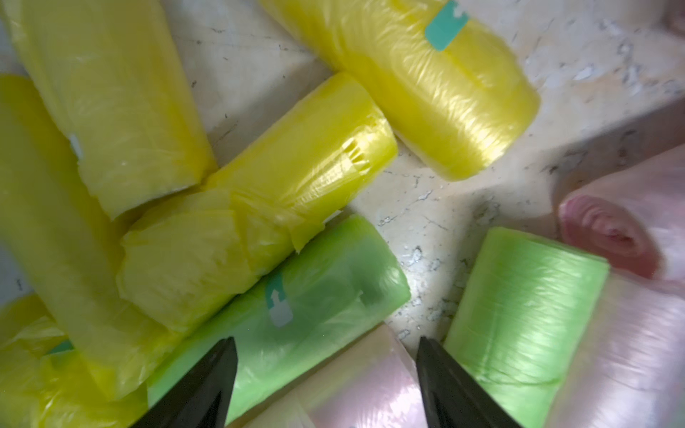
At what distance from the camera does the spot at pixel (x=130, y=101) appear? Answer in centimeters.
10
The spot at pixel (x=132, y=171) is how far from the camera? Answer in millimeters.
96
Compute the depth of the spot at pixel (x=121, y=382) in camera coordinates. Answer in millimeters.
110
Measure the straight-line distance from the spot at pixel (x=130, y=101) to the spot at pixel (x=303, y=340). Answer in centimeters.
12
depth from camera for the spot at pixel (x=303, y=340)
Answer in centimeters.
11
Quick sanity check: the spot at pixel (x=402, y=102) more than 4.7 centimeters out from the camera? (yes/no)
Yes.
